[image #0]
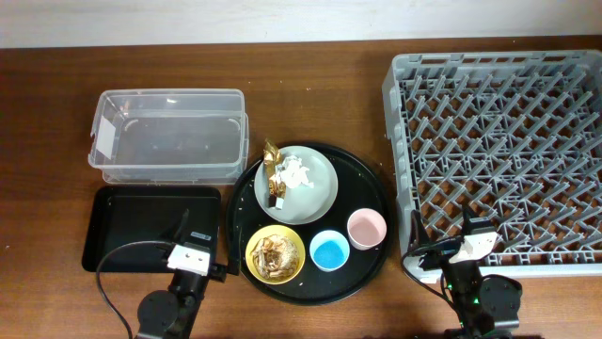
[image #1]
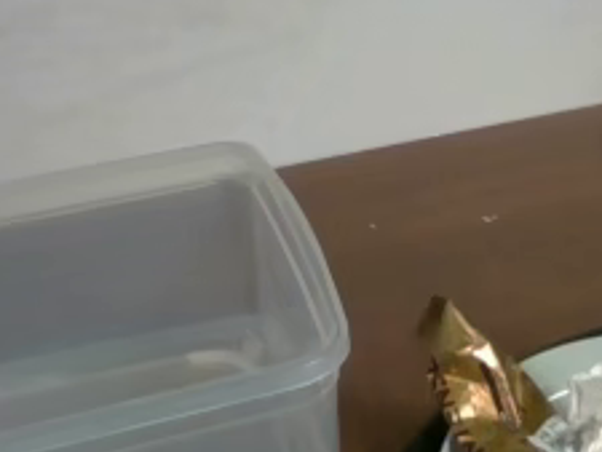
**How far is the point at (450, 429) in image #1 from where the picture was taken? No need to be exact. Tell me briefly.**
Looks like 0.33m.

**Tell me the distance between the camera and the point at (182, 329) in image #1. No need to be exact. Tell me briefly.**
Roughly 0.44m.

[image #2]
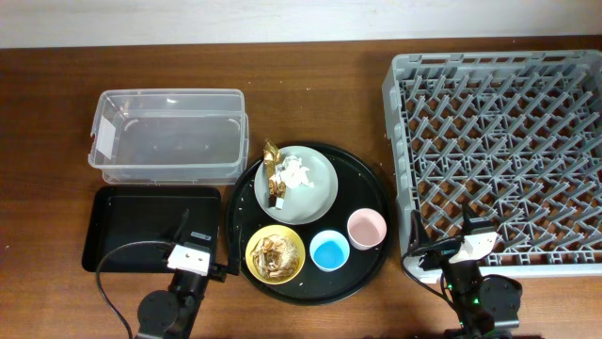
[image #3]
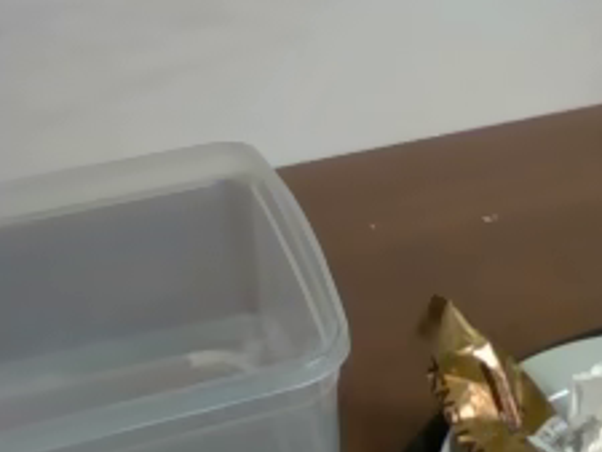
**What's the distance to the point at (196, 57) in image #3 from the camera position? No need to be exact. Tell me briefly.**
0.61m.

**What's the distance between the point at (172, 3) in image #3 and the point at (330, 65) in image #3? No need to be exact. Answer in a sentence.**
I get 0.12m.

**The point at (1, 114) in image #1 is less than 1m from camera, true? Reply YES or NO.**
YES

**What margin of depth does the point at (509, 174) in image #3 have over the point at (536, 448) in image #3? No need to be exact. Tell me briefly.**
Approximately 0.29m.

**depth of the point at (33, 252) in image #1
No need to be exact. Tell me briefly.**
0.40m, roughly.

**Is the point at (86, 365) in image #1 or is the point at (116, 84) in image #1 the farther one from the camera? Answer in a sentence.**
The point at (116, 84) in image #1 is the more distant one.

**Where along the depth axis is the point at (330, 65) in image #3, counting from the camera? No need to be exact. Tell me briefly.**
Roughly 0.63m.

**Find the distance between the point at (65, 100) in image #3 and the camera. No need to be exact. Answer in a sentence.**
The depth is 0.60m.

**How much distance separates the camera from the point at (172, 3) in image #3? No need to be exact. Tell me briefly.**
Close to 0.59m.

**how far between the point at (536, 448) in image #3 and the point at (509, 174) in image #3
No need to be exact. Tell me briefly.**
approx 0.32m

